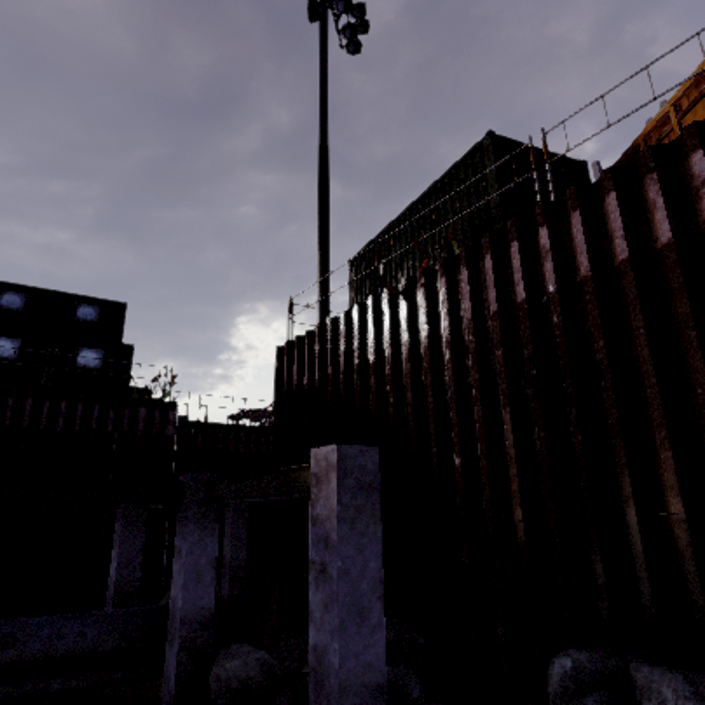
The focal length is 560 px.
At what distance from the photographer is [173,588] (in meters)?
10.4

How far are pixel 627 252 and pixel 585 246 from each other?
57 centimetres

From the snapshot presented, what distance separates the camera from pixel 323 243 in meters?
14.3

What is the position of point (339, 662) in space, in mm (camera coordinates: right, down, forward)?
(-134, 3097, 5996)

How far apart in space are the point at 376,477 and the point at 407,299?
12.9ft

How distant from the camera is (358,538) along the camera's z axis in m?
6.45

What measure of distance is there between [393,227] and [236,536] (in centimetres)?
1347

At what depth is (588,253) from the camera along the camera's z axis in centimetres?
687

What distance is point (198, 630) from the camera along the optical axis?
10040 mm

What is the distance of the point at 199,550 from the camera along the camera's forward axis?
1034 centimetres

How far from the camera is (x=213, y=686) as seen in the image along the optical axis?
29.5 feet

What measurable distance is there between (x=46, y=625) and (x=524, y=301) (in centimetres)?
1013

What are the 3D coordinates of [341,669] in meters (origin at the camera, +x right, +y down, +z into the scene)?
(-0.12, 3.16, 5.99)

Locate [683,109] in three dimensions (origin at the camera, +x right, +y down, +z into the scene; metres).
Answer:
(4.71, -3.51, 7.73)

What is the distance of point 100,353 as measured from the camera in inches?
853

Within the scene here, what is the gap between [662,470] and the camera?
5.95 m
